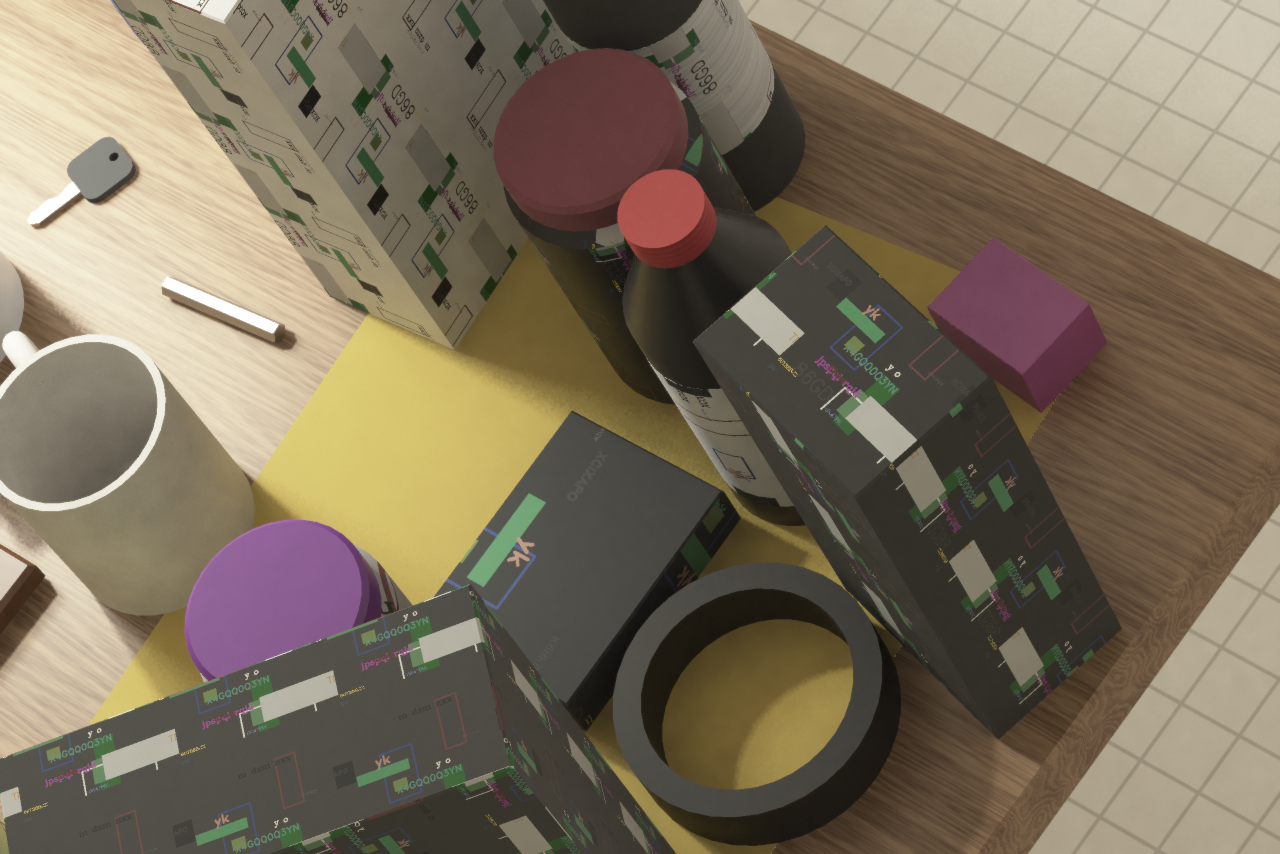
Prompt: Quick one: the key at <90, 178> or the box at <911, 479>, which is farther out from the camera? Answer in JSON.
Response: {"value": "key"}

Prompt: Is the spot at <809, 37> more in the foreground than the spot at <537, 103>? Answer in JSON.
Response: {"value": false}

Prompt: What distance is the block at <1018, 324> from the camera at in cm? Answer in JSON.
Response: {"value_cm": 164}

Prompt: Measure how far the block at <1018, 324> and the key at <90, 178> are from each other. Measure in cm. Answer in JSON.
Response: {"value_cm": 40}

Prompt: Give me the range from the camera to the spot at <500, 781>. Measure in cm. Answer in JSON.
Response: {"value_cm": 140}

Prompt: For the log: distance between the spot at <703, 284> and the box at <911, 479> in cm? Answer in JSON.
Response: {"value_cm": 12}

